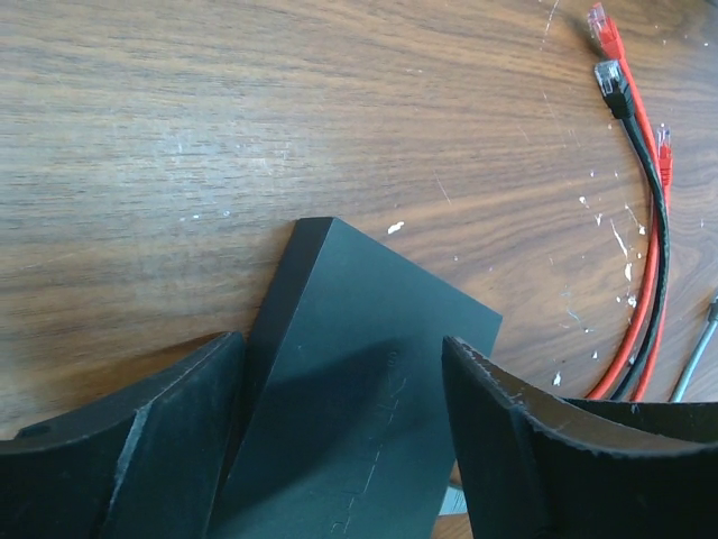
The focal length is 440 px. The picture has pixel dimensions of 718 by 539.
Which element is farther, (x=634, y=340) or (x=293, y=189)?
(x=634, y=340)

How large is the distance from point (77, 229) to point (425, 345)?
12.1 centimetres

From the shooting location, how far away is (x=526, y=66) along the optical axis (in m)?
0.232

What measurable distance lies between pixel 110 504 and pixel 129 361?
71 millimetres

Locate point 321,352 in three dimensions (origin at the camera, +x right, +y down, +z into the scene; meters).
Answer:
(-0.015, 0.026, 0.142)

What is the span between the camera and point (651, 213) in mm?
332

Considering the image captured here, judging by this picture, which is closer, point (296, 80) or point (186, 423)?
point (186, 423)

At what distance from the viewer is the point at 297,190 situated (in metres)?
0.161

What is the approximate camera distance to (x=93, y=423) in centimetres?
7.6

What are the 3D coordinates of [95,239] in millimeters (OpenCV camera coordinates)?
(-78, -10, 125)

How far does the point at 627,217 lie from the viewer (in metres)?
0.311

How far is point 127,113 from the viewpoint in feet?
0.417

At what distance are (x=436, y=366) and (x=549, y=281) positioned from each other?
0.123m

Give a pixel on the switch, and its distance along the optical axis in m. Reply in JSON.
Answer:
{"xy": [359, 393], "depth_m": 0.152}

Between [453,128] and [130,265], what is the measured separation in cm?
14.9

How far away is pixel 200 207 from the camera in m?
0.141

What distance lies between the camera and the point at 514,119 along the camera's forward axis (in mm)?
230

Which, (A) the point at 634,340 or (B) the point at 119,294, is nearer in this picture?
(B) the point at 119,294
